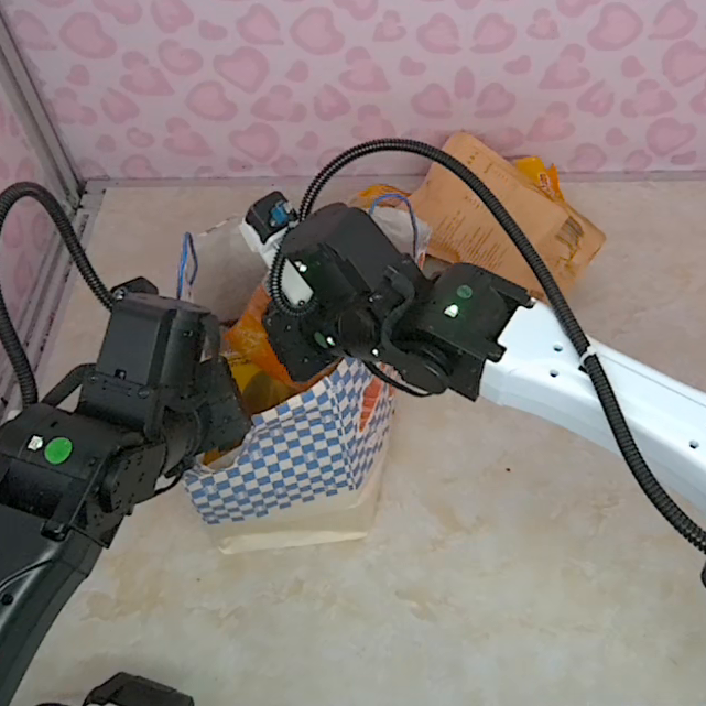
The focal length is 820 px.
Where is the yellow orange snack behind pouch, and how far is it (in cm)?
(532, 164), 118.4 cm
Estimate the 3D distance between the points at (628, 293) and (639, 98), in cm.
28.2
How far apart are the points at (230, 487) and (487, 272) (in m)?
0.353
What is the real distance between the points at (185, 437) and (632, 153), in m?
0.869
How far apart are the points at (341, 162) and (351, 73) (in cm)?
50.7
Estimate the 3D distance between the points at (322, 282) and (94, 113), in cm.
73.9
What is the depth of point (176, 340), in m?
0.543
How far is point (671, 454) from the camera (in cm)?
50.0
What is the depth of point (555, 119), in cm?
118.9
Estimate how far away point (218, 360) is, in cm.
64.6
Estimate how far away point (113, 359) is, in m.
0.526
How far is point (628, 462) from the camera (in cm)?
47.4
